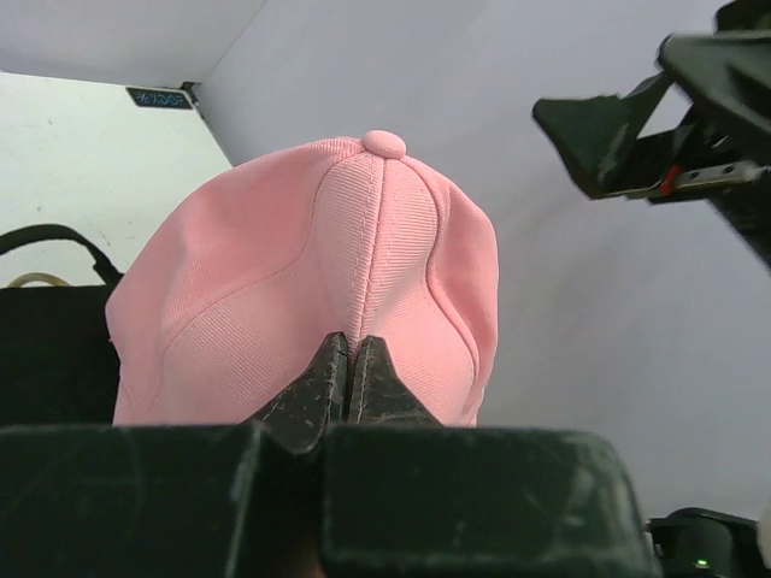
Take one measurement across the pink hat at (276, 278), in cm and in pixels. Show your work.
True size ≈ 14.9 cm
Edges: (124, 278), (496, 278)
Size in the image = 496 − 124 = 372 px
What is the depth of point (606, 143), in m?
0.313
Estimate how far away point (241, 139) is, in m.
0.825
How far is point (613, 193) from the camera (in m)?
0.315
